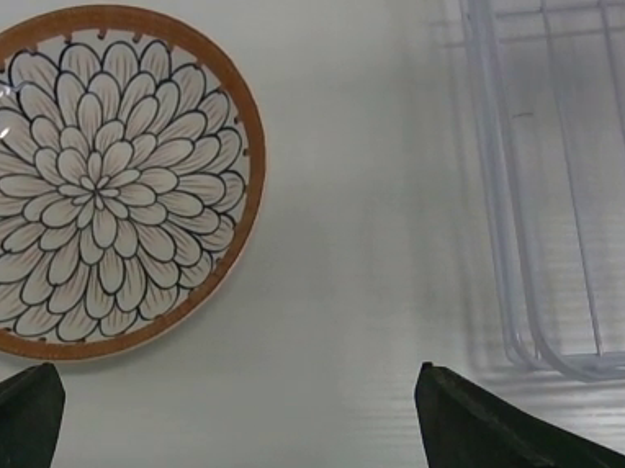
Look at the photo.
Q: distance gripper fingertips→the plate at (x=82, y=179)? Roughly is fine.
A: The plate at (x=82, y=179) is 26 cm away.
